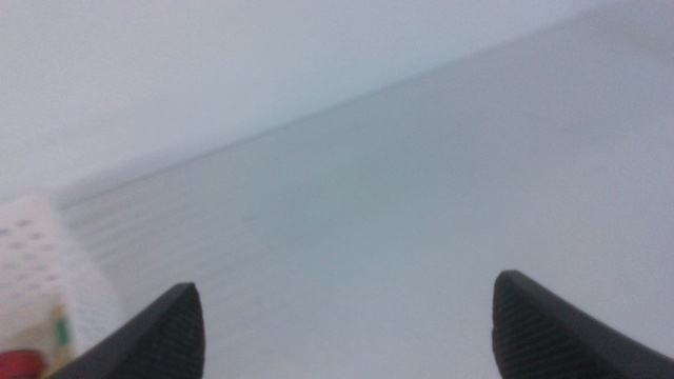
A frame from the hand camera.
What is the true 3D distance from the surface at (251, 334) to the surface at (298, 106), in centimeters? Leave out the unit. 26.5
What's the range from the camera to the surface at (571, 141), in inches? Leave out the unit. 19.6
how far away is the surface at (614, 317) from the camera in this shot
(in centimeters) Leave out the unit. 37.8
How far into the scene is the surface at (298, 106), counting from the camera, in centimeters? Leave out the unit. 55.3
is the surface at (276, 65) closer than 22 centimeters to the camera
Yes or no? no
